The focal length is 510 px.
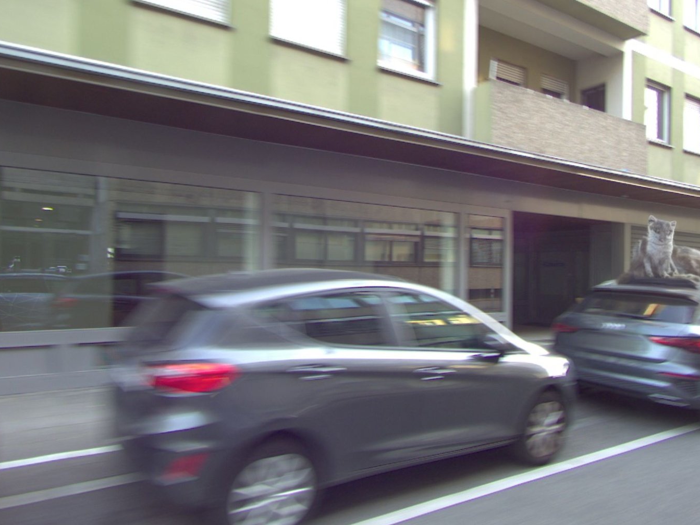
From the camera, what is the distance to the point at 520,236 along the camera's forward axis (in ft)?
50.8

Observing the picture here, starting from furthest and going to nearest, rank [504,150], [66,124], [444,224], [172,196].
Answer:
[172,196]
[444,224]
[504,150]
[66,124]

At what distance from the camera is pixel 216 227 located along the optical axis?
12.0m

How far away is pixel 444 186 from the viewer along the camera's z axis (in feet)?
29.3

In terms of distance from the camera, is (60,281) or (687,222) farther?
(687,222)

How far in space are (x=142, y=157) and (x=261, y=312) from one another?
3806 millimetres

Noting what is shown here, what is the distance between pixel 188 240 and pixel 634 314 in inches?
350

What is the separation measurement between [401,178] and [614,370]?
408cm

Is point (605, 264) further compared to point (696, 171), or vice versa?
point (696, 171)

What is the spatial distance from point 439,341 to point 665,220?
12252mm

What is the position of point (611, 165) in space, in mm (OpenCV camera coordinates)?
(4623, -1674, 9706)

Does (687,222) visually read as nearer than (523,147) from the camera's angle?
No

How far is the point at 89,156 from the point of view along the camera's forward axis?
216 inches

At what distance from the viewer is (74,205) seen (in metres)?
10.0

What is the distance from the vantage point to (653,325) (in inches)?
217

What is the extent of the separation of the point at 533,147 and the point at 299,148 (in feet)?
15.4

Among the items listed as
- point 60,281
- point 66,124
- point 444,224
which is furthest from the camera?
point 60,281

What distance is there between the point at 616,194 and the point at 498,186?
155 inches

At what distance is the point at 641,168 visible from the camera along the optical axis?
11956 mm

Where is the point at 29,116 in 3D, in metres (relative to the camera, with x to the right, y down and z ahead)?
(-3.41, -1.50, 5.15)

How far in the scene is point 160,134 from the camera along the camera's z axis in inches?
237

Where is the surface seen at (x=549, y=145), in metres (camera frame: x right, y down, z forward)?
(3.65, -2.07, 9.94)

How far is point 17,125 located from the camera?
508cm
